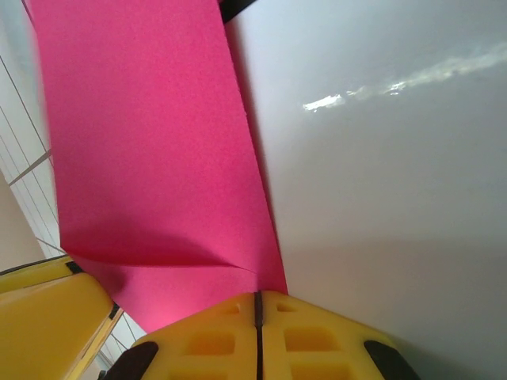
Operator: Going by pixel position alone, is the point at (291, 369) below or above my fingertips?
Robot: In the picture, the point at (291, 369) is below the fingertips.
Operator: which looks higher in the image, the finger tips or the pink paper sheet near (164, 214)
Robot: The pink paper sheet near (164, 214) is higher in the image.
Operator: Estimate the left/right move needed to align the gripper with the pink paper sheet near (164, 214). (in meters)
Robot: I'd say 0.032 m to the left.
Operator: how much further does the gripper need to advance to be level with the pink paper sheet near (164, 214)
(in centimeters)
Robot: 2.3 cm.
